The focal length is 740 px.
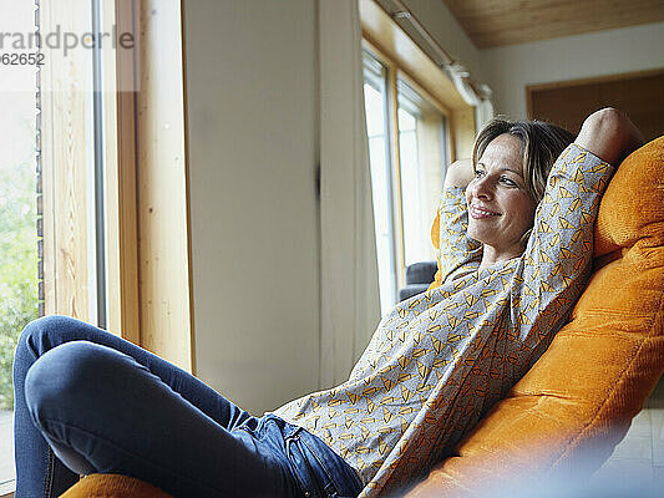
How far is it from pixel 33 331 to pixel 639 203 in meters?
1.05

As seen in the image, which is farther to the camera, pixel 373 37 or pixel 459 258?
pixel 373 37

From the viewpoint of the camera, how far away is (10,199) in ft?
6.58

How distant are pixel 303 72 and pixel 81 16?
1126mm

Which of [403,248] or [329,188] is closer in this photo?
[329,188]

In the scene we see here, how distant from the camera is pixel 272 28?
2.95 metres

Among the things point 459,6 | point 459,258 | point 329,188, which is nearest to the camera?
point 459,258

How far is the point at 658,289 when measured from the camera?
1230mm

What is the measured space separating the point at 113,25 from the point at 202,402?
1425 millimetres

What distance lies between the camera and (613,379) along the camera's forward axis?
1.20 meters

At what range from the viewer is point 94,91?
230 cm

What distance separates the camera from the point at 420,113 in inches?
249

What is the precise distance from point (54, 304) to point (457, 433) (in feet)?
4.37

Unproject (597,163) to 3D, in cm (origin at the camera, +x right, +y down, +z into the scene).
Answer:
(47, -15, 131)

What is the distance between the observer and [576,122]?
6.45 meters

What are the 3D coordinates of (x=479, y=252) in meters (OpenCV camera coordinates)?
(0.34, 0.01, 1.73)

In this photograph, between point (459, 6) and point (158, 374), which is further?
point (459, 6)

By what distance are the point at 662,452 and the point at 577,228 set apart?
1.23 metres

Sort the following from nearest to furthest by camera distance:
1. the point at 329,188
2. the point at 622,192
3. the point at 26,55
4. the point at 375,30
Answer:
the point at 622,192 < the point at 26,55 < the point at 329,188 < the point at 375,30

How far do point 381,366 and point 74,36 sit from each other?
1.53 m

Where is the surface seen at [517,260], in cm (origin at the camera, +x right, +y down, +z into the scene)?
(36, 2, 142)

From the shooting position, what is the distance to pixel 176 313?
2321mm

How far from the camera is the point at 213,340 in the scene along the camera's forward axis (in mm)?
2479
